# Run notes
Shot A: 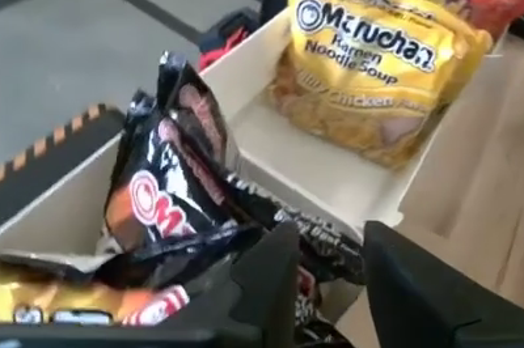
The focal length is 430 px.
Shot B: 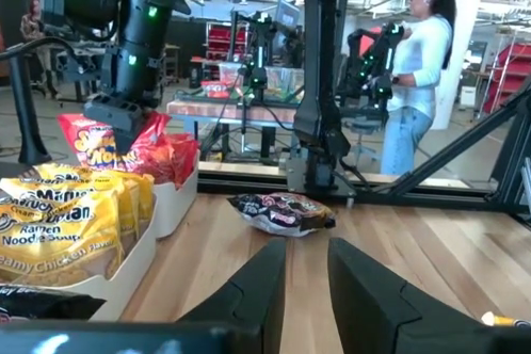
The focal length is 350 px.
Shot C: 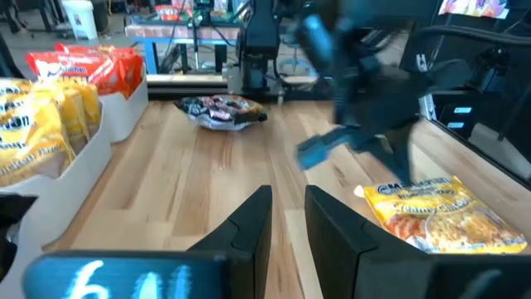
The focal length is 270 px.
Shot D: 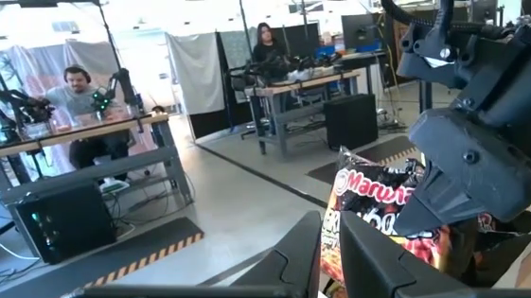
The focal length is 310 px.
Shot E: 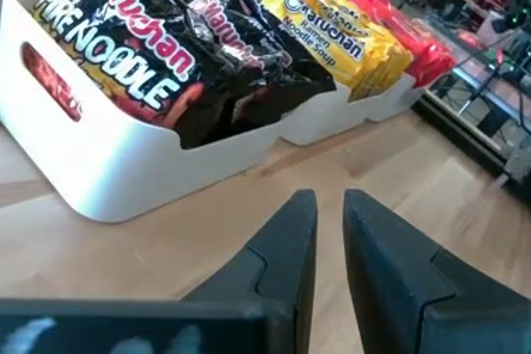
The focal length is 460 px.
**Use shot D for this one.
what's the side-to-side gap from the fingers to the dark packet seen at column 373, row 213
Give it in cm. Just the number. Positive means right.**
3.8

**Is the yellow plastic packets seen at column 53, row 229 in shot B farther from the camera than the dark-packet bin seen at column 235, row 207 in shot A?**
yes

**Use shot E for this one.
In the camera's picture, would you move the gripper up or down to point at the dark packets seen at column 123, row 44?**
up

